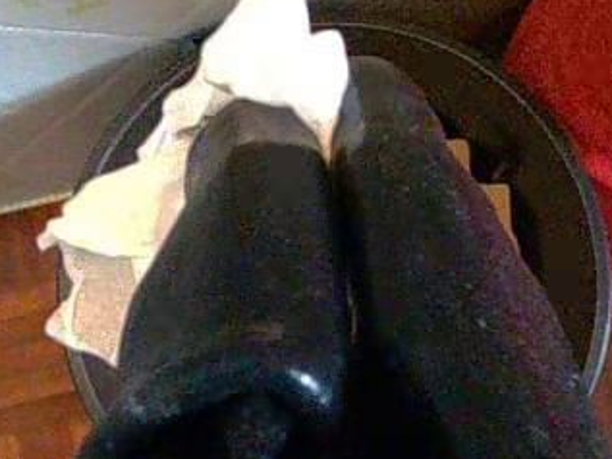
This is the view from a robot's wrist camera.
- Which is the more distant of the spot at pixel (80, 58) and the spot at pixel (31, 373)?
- the spot at pixel (31, 373)
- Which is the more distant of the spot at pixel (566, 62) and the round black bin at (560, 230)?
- the round black bin at (560, 230)
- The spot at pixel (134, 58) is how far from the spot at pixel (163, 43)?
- 0.02 metres
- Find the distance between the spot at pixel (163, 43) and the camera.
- 0.41 metres
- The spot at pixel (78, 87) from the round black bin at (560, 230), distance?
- 0.29 metres
